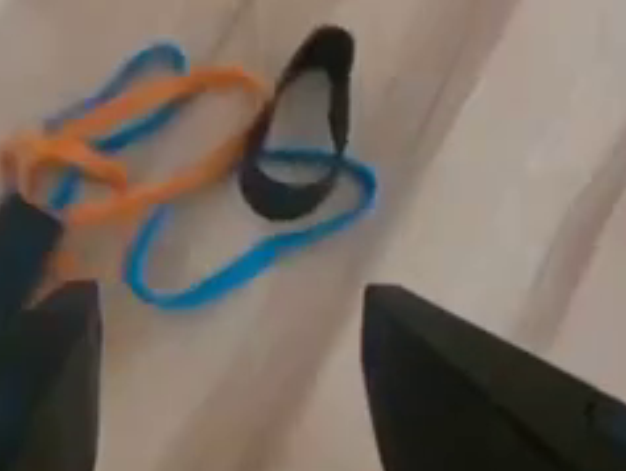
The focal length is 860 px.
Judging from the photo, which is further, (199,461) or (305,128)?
(305,128)

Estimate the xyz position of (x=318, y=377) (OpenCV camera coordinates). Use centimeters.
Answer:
(0.0, 3.7, 23.2)

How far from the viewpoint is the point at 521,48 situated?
25.7 centimetres

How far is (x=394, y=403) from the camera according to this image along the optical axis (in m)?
0.099

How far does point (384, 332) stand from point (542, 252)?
152 mm

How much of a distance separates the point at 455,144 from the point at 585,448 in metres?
0.183

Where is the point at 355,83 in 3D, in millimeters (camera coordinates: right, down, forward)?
(11, -44, 252)

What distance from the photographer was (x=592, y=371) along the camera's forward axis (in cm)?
23.6

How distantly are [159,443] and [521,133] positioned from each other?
130 mm

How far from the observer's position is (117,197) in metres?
0.240

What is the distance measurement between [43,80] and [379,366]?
0.596 ft

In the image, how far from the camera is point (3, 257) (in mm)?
216

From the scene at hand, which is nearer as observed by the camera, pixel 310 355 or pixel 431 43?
pixel 310 355

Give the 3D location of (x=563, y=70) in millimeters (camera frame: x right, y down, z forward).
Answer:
(69, -47, 256)

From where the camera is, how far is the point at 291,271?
0.783 feet

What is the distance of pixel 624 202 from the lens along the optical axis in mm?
247

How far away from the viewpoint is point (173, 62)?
252mm

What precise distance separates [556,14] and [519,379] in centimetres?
19.7

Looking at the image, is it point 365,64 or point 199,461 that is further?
point 365,64

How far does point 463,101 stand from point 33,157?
123mm

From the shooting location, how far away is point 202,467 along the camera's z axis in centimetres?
22.5
